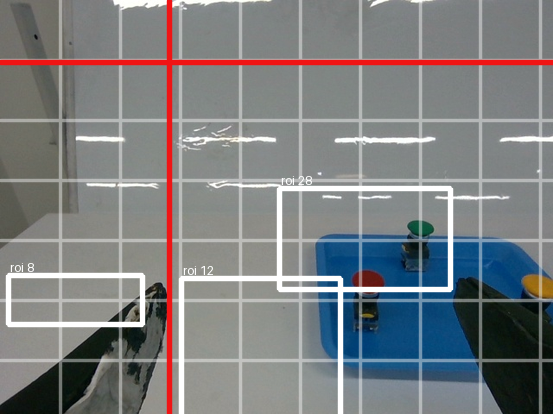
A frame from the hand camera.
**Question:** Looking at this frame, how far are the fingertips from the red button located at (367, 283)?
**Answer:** 32.9 centimeters.

